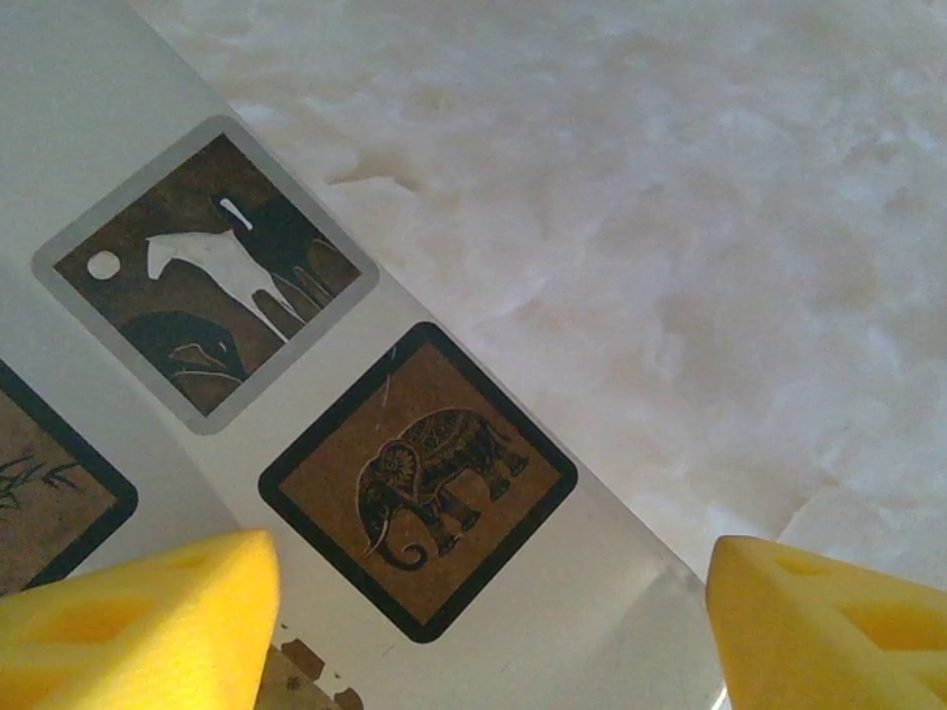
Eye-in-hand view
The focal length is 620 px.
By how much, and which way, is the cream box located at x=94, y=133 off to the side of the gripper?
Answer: Something like 63 mm to the left.
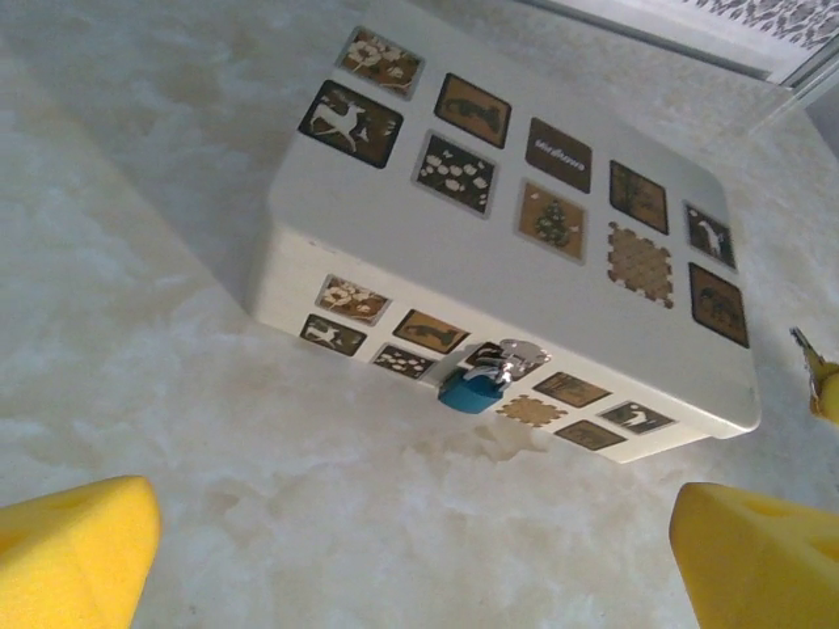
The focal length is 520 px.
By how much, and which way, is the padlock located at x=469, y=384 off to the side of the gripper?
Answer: Something like 27 mm to the right.
